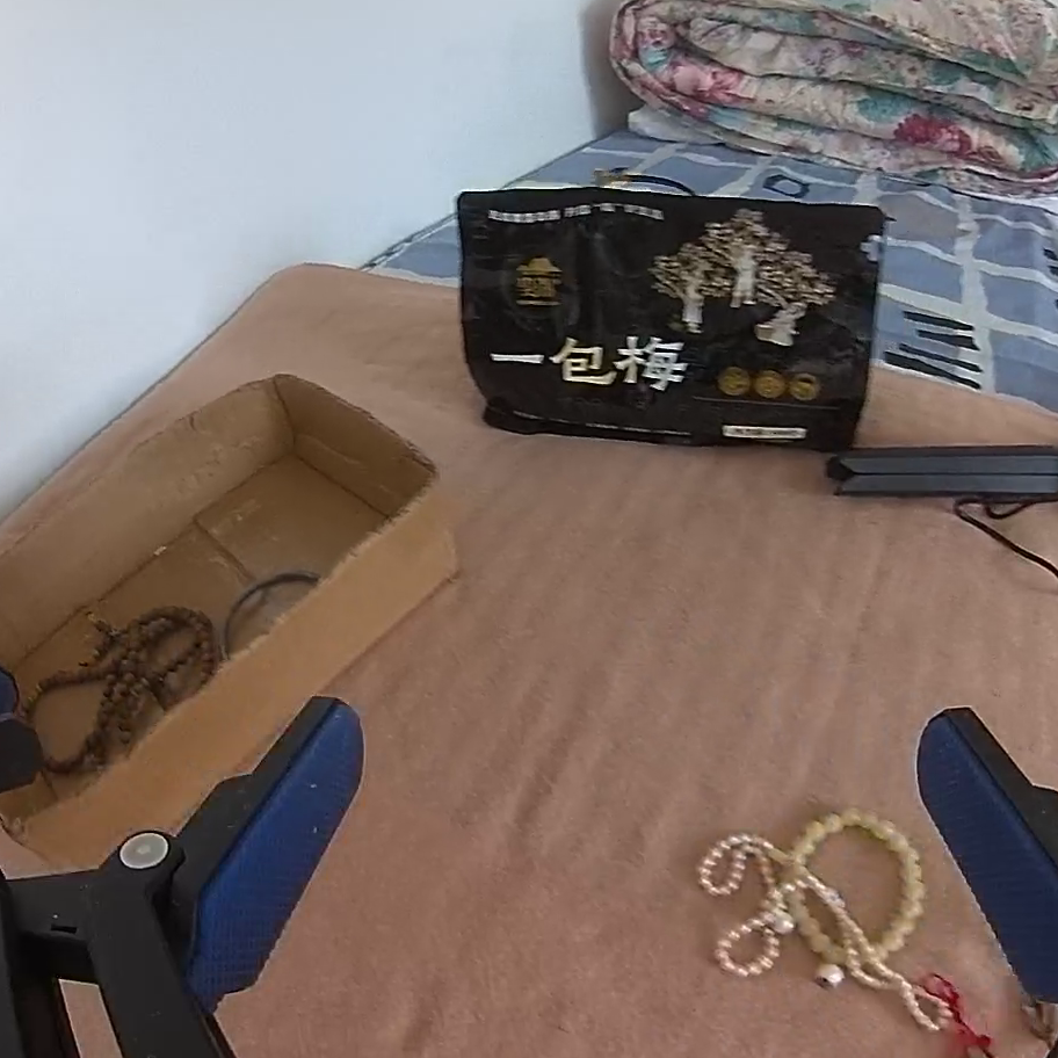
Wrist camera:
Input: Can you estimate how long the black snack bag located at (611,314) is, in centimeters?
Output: 23.3 cm
